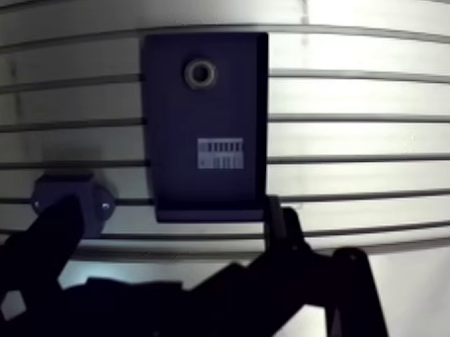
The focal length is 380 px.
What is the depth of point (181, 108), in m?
0.410
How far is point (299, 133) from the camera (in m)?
0.428
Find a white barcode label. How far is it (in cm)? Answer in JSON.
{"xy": [220, 150], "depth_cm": 42.6}
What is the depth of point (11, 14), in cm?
37.0
